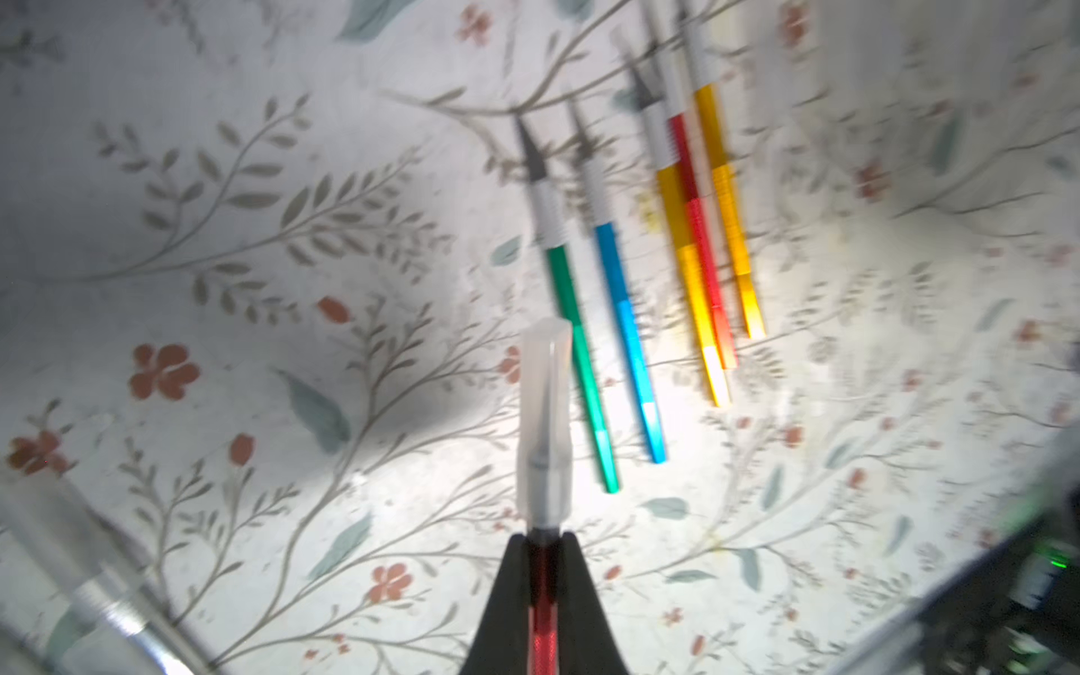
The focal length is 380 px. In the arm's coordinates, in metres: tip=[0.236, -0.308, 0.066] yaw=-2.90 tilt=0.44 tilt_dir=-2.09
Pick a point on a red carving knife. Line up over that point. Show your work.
Red carving knife: at (541, 613)
Where the gripper would land: (500, 466)
Gap right in the picture ≈ -0.004 m
Gap up in the picture ≈ -0.001 m
Picture right, in the arm's axes = (cos(yaw), sin(yaw)) = (cos(-2.90), sin(-2.90)) = (-0.971, -0.239)
Picture up, in the arm's axes = (-sin(yaw), cos(yaw)) = (0.239, -0.971)
Move = gap right × picture right + gap up × picture up = -0.004 × (-0.971, -0.239) + (-0.001) × (0.239, -0.971) = (0.004, 0.002) m
Goal = tip + move = (0.236, -0.308) + (0.004, 0.002) = (0.240, -0.306) m
Distance to move = √(0.004² + 0.002²) = 0.004 m
Lined up before moving (within 0.02 m)? 0.004 < 0.02, so yes
